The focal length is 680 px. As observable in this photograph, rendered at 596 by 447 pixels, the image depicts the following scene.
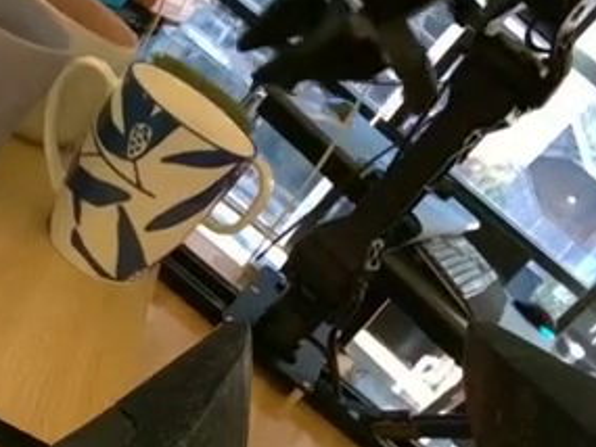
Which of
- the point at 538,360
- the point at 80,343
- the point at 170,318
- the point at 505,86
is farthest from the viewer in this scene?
the point at 170,318

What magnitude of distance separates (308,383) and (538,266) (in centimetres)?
284.1

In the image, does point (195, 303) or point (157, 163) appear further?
point (195, 303)

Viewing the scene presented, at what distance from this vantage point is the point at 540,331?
1.549m

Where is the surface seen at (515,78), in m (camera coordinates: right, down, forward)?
(0.200, -0.134, 0.624)

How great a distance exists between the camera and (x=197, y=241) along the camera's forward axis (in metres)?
0.837

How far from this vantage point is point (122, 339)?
0.356 meters

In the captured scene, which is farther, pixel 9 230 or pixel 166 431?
pixel 9 230

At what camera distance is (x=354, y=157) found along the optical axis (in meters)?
1.255

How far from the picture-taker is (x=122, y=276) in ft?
1.256

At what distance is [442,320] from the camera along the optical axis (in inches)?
45.96

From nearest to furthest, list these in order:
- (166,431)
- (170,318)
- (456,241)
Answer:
(166,431), (170,318), (456,241)

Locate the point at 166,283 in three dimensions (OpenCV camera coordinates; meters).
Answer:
(-0.146, 0.066, 0.749)

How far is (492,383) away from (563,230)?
11.256 feet

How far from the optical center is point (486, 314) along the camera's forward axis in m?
1.287

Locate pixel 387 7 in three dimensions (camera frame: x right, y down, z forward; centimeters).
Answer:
(5.4, -13.1, 41.2)

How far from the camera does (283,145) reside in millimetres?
1320

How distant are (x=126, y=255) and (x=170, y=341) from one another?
312 millimetres

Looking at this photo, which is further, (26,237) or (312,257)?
(312,257)

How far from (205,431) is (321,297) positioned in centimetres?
65.1

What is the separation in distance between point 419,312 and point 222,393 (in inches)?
44.66

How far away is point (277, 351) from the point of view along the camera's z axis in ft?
2.440

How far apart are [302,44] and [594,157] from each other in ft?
10.209
